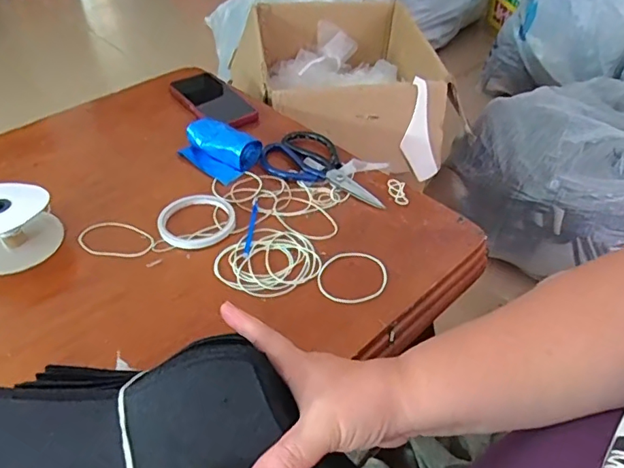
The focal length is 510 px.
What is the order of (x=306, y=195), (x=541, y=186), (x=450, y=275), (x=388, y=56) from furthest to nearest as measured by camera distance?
(x=388, y=56)
(x=541, y=186)
(x=306, y=195)
(x=450, y=275)

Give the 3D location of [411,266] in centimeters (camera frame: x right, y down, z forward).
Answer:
(11.1, 3.7, 56.9)

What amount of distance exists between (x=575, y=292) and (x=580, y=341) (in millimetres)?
36

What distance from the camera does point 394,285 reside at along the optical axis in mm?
547

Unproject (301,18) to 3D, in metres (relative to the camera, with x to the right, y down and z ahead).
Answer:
(-0.025, -0.495, 1.169)

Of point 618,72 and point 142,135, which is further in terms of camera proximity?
point 618,72

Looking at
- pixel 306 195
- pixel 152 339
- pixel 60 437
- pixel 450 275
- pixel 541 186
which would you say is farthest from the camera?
pixel 541 186

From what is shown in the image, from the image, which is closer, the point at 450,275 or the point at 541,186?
the point at 450,275

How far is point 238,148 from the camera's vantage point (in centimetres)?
68.0

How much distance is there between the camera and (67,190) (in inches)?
25.72

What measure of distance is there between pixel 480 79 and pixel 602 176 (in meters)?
0.869

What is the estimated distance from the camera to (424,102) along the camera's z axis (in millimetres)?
896

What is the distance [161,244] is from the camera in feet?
1.932

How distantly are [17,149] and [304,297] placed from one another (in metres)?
0.489

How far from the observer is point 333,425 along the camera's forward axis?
0.300 m

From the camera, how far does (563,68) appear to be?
4.574 feet

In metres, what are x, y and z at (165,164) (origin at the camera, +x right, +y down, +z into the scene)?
(-0.204, -0.096, 0.710)

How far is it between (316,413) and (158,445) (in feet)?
0.301

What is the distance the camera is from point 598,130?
0.955 m

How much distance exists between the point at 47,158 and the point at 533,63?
144.1 centimetres

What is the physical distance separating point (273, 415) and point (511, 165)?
2.663 ft

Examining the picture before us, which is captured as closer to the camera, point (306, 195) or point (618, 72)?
point (306, 195)

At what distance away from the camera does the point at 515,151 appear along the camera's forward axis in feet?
3.208
